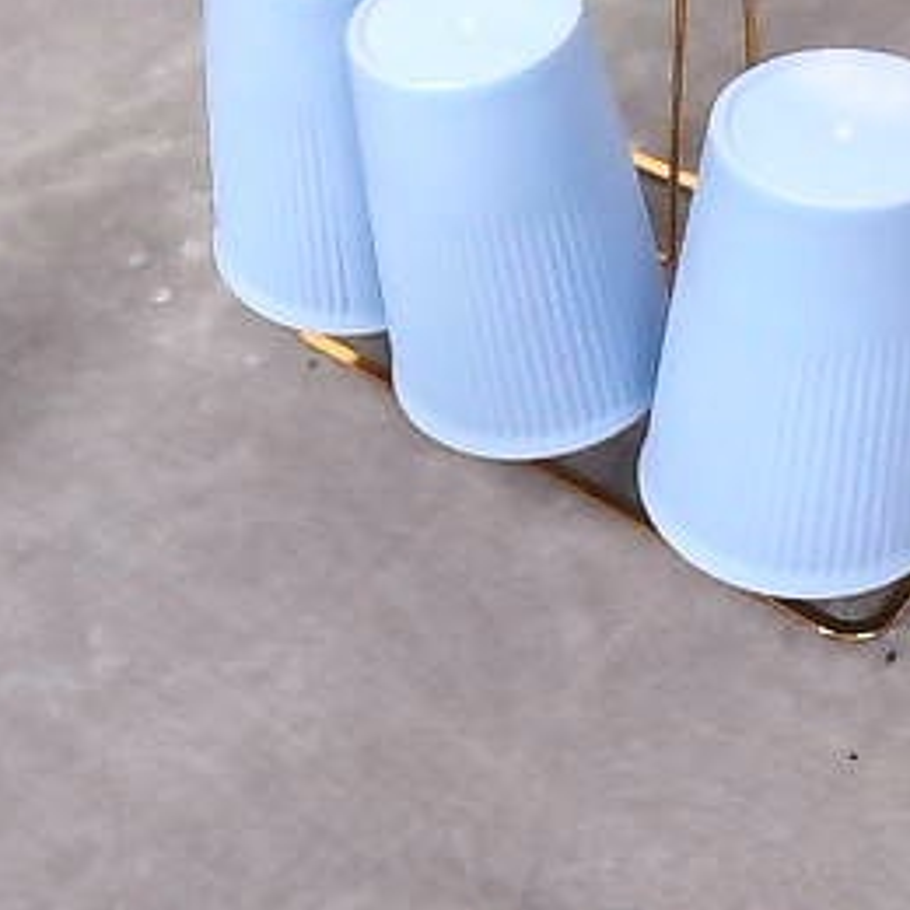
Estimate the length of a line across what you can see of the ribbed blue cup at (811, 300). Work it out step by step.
Physical size ≈ 12.3 cm
Endpoints: (794, 597), (826, 51)
Apparent size = √((826 − 794)² + (597 − 51)²) = 547 px
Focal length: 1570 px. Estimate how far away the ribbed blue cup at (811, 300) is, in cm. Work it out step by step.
Distance = focal length × physical size / apparent size = 1570 × 12.3 / 547 = 35.3 cm
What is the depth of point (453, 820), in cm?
41.1
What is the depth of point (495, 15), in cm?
35.6
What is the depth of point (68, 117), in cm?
61.5
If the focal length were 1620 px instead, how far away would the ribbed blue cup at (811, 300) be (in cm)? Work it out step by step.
Distance = focal length × physical size / apparent size = 1620 × 12.3 / 547 = 36.4 cm
